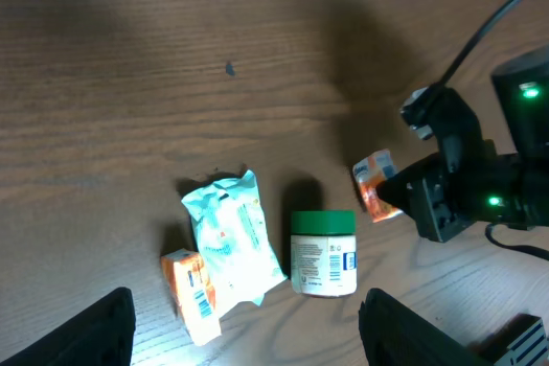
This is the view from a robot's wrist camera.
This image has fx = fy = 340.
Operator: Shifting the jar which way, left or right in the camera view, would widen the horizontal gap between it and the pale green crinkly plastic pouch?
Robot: Right.
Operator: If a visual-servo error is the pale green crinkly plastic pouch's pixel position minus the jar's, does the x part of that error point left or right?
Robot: Left.
